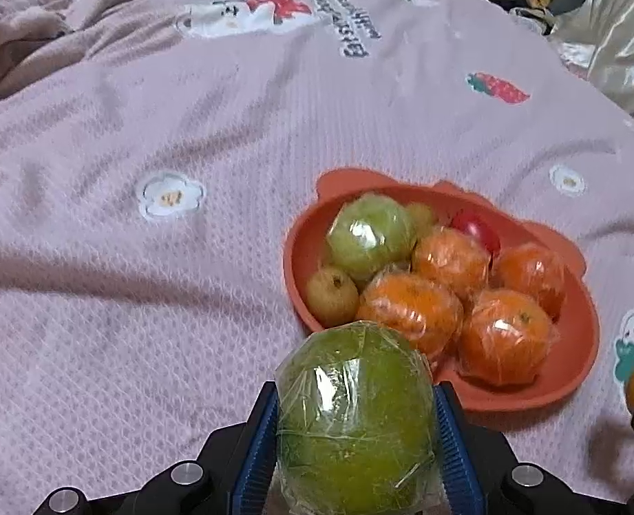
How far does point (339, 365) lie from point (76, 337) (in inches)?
4.86

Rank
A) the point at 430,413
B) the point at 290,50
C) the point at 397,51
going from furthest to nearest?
the point at 397,51
the point at 290,50
the point at 430,413

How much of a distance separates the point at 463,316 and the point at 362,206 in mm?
65

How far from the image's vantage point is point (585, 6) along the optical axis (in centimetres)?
124.8

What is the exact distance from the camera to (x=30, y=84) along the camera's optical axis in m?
0.264

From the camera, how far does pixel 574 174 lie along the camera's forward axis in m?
0.282

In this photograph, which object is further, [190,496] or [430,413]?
[430,413]

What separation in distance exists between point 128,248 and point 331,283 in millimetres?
89

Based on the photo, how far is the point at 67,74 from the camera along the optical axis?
0.874 feet

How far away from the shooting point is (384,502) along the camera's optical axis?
8.6cm

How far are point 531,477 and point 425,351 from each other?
0.282 ft

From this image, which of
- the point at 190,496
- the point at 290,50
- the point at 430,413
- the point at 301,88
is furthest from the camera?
the point at 290,50

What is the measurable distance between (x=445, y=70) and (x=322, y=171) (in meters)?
0.213

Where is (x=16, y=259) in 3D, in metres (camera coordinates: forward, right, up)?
(0.154, -0.134, 0.002)

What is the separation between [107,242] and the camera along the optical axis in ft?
0.560

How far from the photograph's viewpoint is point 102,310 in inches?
6.55

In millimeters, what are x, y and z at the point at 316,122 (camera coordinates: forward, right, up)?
(265, -1, 87)

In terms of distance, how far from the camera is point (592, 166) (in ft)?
0.974

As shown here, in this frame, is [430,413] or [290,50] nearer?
[430,413]

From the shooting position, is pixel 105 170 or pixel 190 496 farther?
pixel 105 170

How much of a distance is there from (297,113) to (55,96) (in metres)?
0.172

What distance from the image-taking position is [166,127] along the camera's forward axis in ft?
0.756

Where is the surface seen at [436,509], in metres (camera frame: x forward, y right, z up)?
(0.138, 0.045, -0.097)
